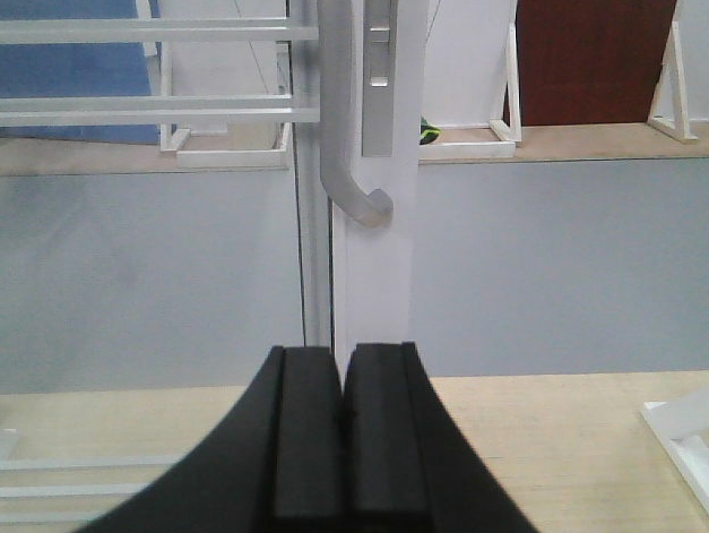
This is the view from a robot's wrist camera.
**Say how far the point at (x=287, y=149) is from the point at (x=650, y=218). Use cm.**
Roughly 210.4 centimetres in a straight line.

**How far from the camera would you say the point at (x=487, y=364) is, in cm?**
Roughly 148.1 centimetres from the viewpoint.

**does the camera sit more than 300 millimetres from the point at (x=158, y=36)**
Yes

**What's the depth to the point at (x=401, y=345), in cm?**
It's roughly 11.1 centimetres from the lens.

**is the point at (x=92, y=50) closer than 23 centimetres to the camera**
No

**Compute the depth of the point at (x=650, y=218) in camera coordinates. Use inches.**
The depth is 87.0 inches.

